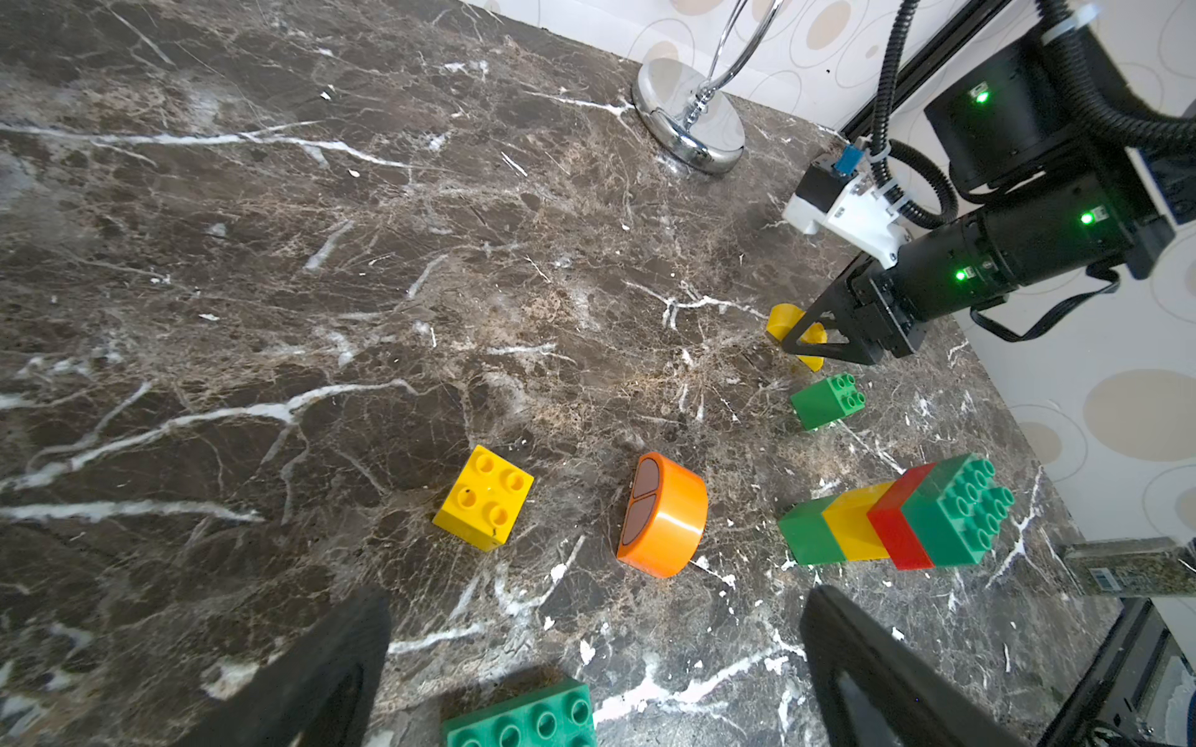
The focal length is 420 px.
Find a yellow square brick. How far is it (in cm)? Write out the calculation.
Position in the image: (483, 498)
Edges: (454, 483), (516, 518)
Size in the image = sqrt((516 - 454)**2 + (518 - 483)**2) = 71 px
Actual size ~ 3.1 cm
Depth = focal length * actual size / size in the image = 420 * 3.1 / 71 = 18.3 cm
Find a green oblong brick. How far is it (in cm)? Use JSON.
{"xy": [525, 718], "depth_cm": 17.9}
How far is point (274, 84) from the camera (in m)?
0.270
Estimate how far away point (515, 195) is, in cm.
32.3
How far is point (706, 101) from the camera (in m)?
0.461
